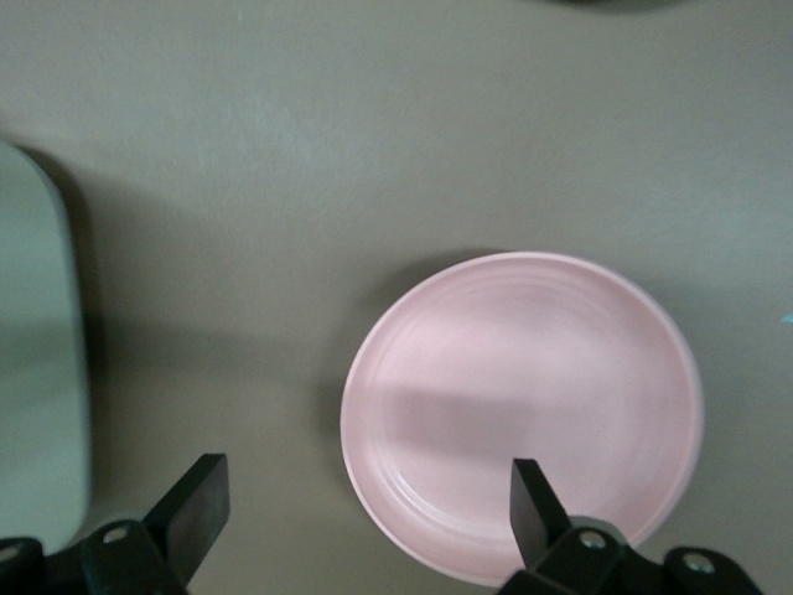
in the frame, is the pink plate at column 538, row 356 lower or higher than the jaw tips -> higher
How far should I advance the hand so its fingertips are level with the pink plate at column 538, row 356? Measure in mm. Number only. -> 123
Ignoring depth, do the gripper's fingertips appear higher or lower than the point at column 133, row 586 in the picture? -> higher
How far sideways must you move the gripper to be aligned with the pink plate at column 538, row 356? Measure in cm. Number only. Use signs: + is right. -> 9.2
